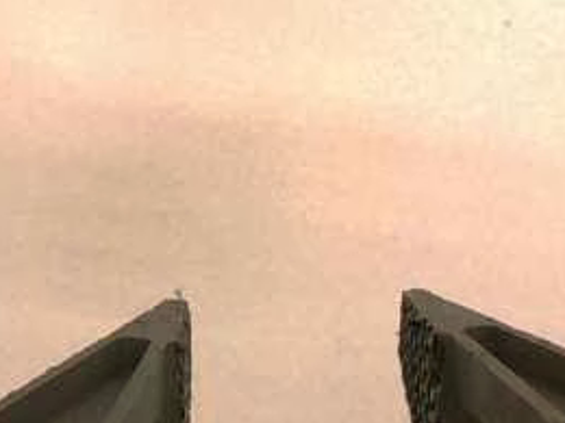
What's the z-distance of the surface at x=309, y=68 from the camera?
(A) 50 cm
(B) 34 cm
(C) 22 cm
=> B
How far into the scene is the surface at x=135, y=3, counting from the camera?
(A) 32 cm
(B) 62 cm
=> A
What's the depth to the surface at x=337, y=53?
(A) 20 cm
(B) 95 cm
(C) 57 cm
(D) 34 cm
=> D
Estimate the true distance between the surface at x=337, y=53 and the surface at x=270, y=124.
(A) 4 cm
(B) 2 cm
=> A
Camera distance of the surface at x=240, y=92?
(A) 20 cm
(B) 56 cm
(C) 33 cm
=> C
